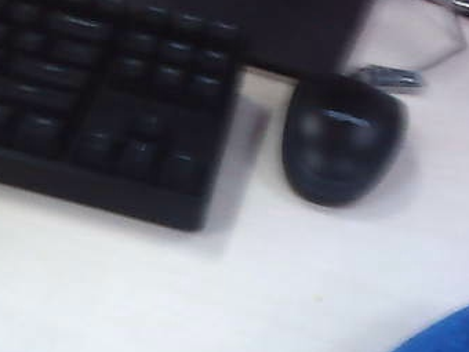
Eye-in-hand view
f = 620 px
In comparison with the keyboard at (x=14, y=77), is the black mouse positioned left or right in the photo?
right
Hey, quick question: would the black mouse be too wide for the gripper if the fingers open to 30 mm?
Yes.
